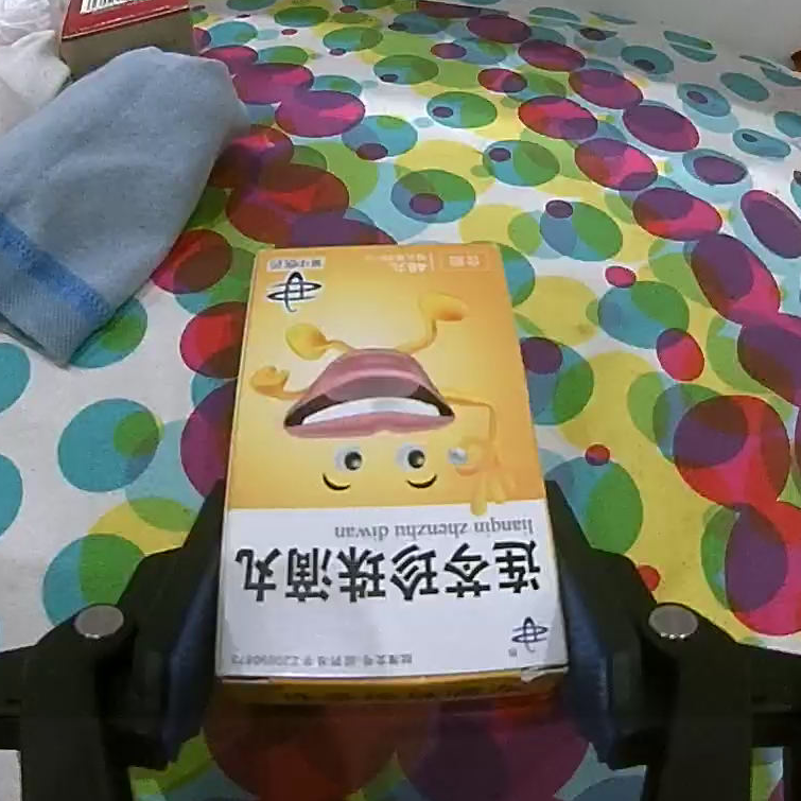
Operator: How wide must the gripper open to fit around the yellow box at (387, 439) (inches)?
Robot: About 2.0in.
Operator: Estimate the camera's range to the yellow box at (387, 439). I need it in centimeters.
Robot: About 10.6cm.
